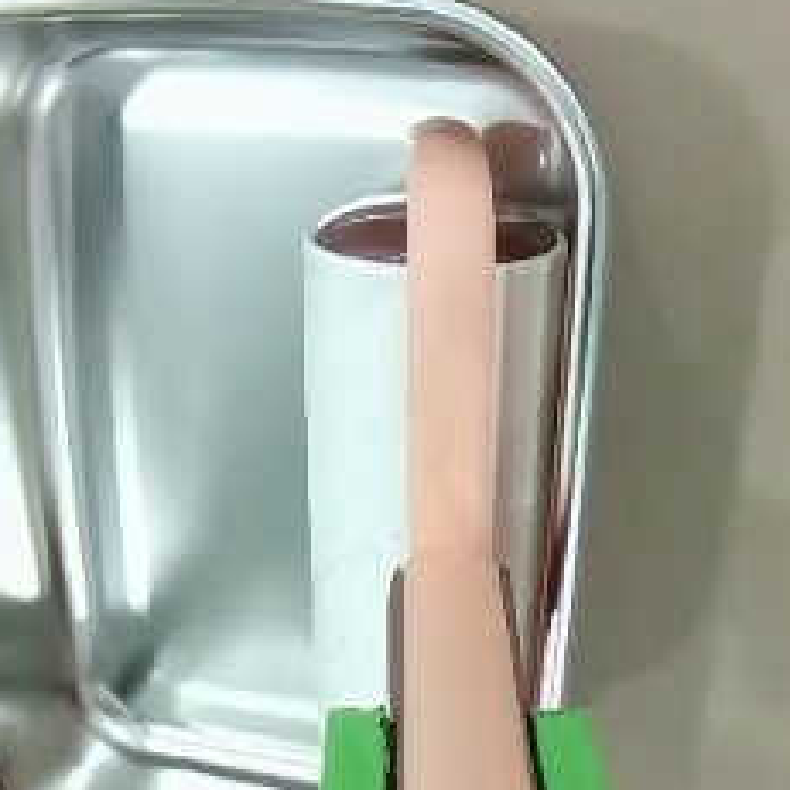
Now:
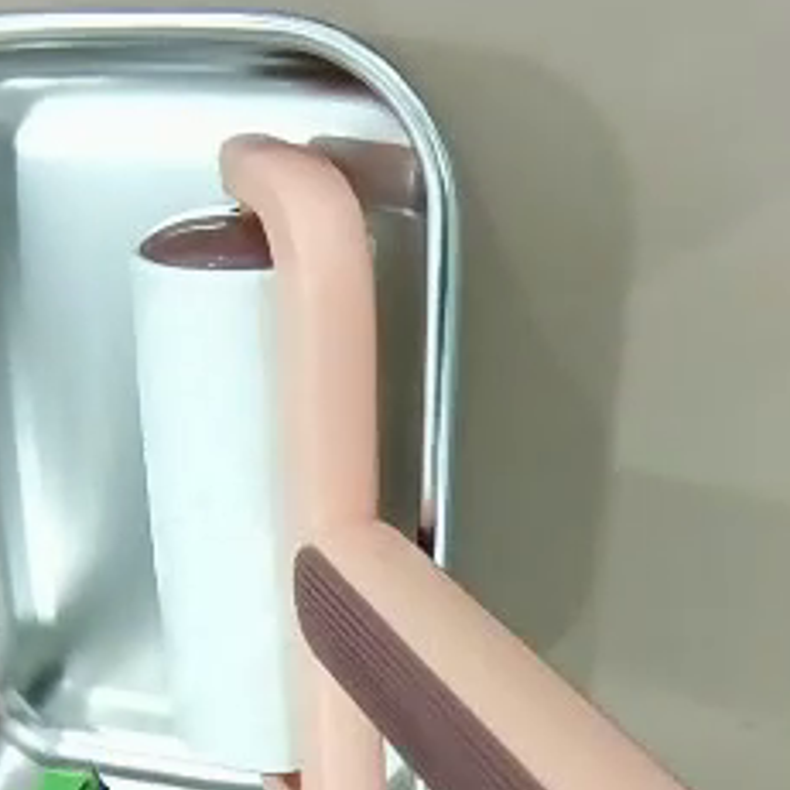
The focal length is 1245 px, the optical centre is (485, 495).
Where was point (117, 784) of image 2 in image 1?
[206, 782]
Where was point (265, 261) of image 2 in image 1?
[407, 253]
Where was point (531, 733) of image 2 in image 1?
moved
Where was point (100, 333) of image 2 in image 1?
[207, 317]
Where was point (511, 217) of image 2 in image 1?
[645, 212]
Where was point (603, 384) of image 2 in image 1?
[733, 390]
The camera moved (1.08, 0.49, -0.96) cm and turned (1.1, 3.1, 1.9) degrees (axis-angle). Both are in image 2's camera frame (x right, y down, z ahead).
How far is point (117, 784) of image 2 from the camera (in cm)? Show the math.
Match in image 1: (206, 782)
Lens distortion: too large to triangulate
Depth by eye ≈ 28.6 cm
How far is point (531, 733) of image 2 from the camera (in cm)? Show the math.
Match in image 1: it moved, so can't triangulate
Depth by eye ≈ 14.6 cm
